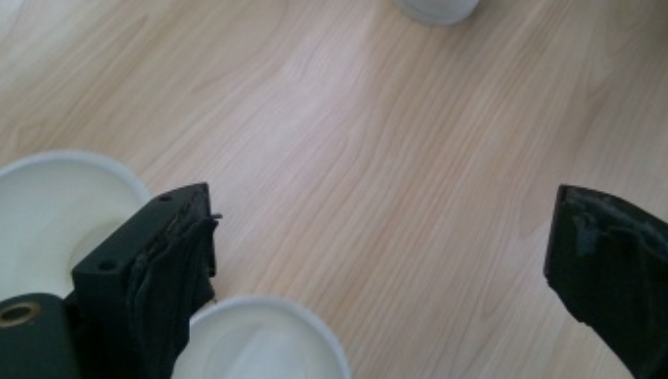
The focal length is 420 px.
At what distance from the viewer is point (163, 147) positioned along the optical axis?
254 mm

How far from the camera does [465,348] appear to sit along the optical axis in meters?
0.24

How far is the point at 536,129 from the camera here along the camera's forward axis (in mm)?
296

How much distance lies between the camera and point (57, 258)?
0.22 metres

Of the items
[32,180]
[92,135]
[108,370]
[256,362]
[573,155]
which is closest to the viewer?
[108,370]

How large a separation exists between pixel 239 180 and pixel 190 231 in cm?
17.4

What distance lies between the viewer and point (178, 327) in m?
0.08

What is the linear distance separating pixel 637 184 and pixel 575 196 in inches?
10.39

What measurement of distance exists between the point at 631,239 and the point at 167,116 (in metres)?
0.25

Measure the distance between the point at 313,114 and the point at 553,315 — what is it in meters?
0.20

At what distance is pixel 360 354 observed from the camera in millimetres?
233

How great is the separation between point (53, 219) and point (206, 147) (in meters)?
0.09

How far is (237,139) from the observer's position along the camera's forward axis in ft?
0.86

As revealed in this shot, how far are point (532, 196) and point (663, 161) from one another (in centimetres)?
11.3

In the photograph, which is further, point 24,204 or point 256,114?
point 256,114

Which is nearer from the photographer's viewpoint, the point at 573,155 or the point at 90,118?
the point at 90,118

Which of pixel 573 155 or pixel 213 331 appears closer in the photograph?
pixel 213 331

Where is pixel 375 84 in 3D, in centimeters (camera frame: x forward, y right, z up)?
(28.8, 2.8, 7.1)

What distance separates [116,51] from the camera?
0.882 ft

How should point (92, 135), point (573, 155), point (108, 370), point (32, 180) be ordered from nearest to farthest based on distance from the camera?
1. point (108, 370)
2. point (32, 180)
3. point (92, 135)
4. point (573, 155)

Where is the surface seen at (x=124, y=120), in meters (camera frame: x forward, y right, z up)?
(0.255, -0.127, 0.042)

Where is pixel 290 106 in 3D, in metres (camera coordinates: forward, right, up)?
(0.274, -0.028, 0.053)

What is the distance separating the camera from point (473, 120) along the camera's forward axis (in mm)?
291
